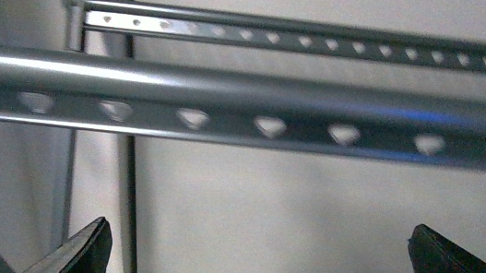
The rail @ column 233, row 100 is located 6 in from the end effector's fingertips.
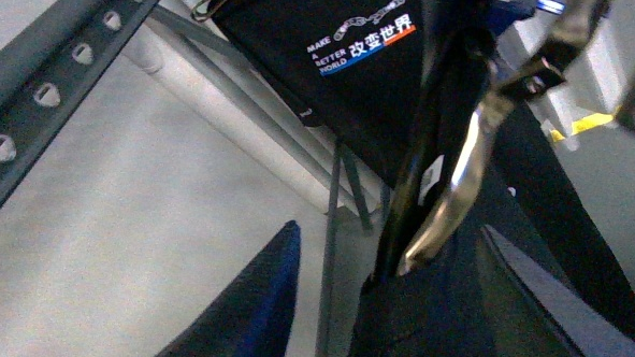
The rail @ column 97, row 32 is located 15 in from the end effector's fingertips.
